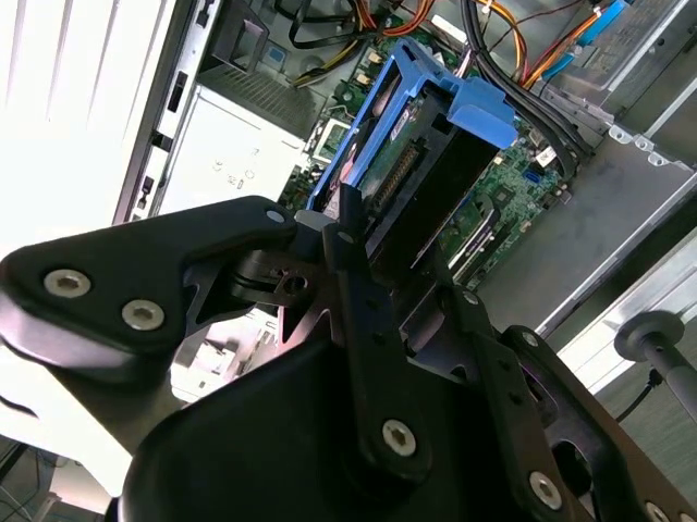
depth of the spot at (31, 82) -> 17.0 in
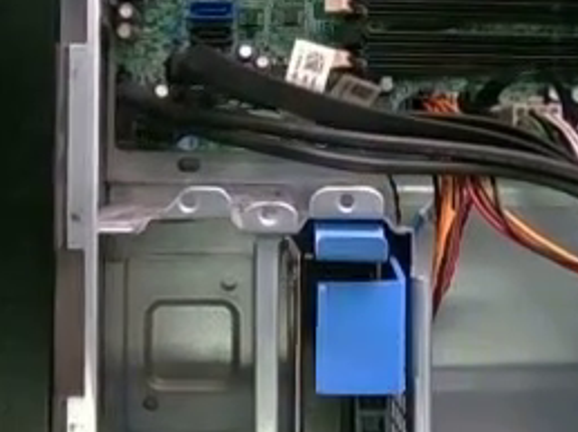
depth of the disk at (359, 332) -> 8.1 in
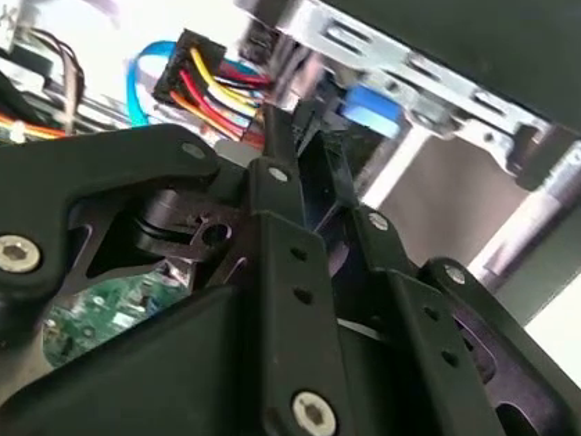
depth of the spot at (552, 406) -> 3.8 in
